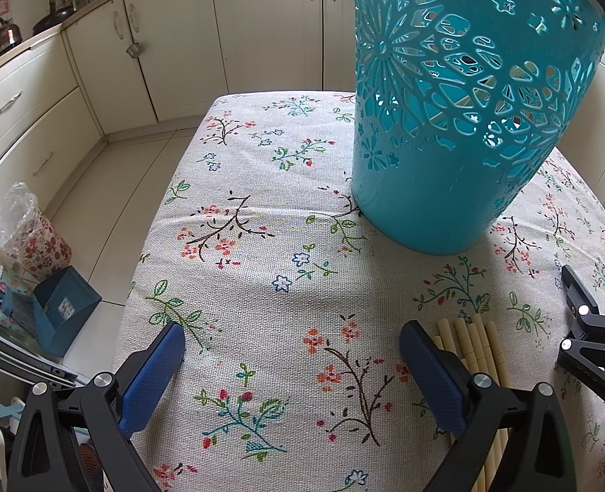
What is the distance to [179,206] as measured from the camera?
0.170 metres

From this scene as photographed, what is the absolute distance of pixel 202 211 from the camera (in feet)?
0.549

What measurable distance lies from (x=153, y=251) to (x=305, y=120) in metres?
0.182

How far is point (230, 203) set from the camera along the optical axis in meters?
0.172

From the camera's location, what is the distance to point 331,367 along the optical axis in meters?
0.112

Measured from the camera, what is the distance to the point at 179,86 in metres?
0.913

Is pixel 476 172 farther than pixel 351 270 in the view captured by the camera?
No

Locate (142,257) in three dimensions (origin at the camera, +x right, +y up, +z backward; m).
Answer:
(-0.100, -0.006, -0.145)

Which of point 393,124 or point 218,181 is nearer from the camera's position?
point 393,124

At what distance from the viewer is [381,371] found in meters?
0.111

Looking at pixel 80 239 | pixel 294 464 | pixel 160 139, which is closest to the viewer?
pixel 294 464

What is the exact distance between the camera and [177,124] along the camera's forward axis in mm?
1087

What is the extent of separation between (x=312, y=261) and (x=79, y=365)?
88.0 cm

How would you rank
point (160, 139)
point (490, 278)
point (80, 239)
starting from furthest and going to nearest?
point (160, 139), point (80, 239), point (490, 278)

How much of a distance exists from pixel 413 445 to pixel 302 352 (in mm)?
72

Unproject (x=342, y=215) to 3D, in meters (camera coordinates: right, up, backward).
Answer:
(0.026, 0.019, -0.167)

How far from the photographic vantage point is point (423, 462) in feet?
0.267

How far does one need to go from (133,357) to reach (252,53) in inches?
42.41

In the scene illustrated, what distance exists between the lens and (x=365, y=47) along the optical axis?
0.093 meters

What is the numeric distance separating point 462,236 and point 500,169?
5.4cm

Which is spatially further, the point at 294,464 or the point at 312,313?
the point at 312,313

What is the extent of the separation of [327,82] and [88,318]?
121.3cm

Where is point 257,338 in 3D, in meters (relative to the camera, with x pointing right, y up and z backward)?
(-0.021, -0.044, -0.120)
